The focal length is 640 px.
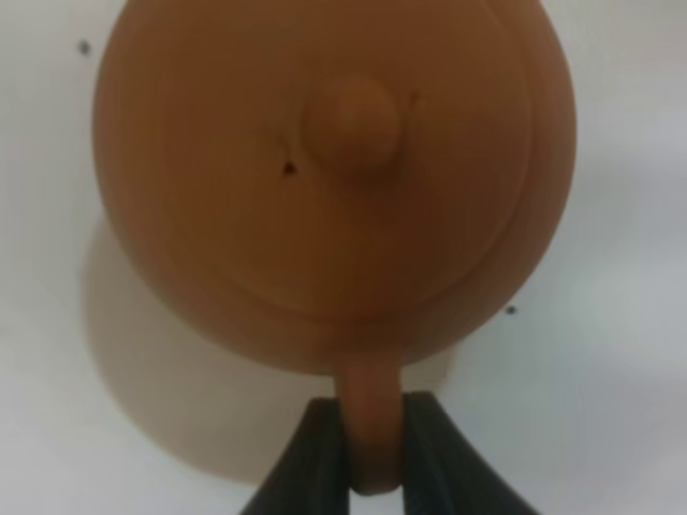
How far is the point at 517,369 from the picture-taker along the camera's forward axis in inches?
8.60

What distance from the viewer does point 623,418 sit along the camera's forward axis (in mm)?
229

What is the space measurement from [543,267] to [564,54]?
0.07 m

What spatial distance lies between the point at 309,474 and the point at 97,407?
0.13m

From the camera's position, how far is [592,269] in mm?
215

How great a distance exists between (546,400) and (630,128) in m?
0.09

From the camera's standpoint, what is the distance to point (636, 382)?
22.7cm

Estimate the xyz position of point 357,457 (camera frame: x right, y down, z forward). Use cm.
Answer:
(0.3, 3.2, 10.5)

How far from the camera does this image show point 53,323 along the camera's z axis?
18.9 cm

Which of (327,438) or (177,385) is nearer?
(327,438)

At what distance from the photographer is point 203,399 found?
0.20 metres

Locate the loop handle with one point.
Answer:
(369, 429)

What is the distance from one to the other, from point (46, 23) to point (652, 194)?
0.19m

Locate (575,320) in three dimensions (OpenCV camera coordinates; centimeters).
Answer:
(7.9, 2.0, 21.8)

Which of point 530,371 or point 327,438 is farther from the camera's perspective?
point 530,371

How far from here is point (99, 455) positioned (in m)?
0.20

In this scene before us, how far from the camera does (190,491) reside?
20.9 centimetres
